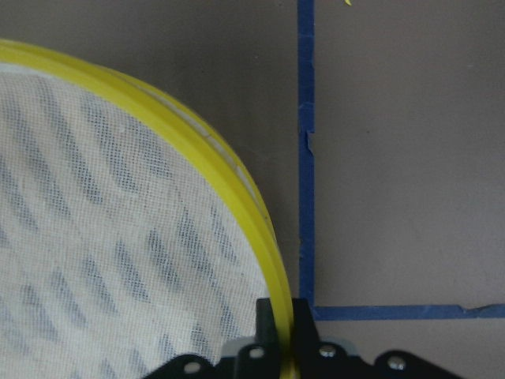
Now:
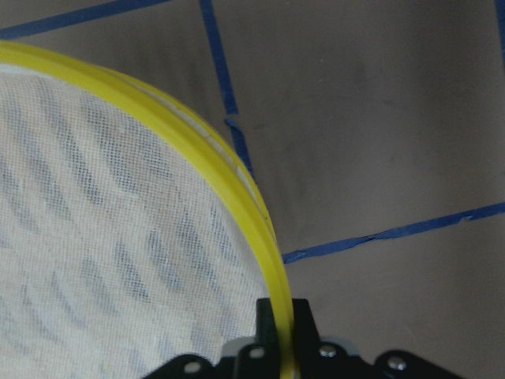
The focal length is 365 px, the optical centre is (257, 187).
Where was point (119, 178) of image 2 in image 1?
moved
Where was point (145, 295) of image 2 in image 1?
moved
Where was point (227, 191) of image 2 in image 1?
moved
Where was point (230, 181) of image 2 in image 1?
moved
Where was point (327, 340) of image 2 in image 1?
on the gripper
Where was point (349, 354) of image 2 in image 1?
on the gripper
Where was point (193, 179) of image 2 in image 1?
moved
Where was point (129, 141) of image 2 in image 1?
moved
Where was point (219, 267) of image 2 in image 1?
moved
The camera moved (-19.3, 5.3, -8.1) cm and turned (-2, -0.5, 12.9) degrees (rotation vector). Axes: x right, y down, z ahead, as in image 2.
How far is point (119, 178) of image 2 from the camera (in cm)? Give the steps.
Same point in image 1: it moved, so can't triangulate
Estimated depth ≈ 16.0 cm
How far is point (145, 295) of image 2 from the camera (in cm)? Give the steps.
Same point in image 1: it moved, so can't triangulate
Estimated depth ≈ 17.7 cm
